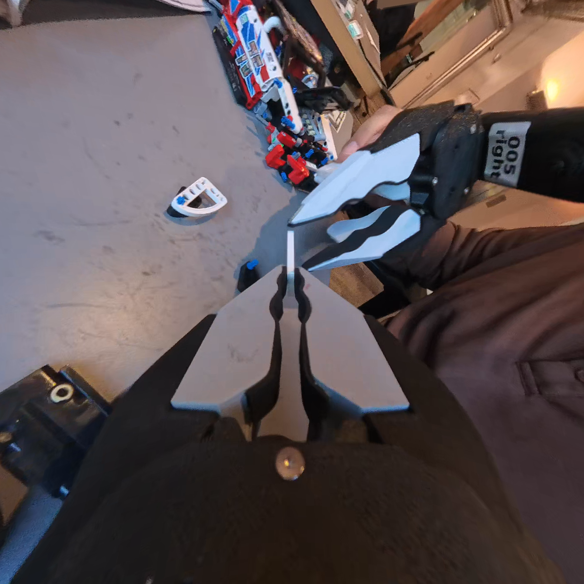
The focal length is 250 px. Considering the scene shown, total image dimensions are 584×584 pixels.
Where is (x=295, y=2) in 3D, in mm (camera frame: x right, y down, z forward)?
(7, -624, 529)

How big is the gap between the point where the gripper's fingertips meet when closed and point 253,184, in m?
0.126

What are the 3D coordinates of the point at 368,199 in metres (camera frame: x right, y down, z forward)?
(0.072, -0.087, 0.230)

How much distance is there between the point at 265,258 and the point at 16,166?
14.5 centimetres

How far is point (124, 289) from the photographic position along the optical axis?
0.126 metres

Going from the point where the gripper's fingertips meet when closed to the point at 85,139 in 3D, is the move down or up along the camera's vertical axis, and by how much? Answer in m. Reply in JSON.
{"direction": "up", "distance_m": 0.071}

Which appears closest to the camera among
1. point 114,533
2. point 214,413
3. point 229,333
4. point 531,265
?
point 114,533

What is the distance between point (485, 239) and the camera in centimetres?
37.7

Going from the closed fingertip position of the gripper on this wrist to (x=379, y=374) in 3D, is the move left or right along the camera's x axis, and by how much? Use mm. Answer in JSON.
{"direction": "right", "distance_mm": 26}

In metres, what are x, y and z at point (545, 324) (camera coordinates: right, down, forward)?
(0.235, 0.030, 0.227)

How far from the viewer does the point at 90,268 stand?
11.9 cm

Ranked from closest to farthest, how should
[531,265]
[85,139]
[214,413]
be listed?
[214,413], [85,139], [531,265]

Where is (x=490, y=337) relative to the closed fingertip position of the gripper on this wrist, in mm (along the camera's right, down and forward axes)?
(196, 60, 89)

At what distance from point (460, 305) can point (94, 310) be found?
0.341 metres

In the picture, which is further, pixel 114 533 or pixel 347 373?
pixel 347 373

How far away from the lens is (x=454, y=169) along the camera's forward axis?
0.182m

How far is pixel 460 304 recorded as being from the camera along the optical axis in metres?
0.290

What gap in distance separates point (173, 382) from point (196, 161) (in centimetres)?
18.3

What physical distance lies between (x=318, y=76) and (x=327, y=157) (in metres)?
0.095

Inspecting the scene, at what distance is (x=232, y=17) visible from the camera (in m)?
0.264

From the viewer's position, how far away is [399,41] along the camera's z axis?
8.412ft

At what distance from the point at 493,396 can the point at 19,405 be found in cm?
30.3

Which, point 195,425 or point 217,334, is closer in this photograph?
point 195,425

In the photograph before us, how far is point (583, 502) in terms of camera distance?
157mm

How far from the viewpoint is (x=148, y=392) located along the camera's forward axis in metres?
0.067

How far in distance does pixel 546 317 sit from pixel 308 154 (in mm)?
286

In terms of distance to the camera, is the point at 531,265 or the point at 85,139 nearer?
the point at 85,139
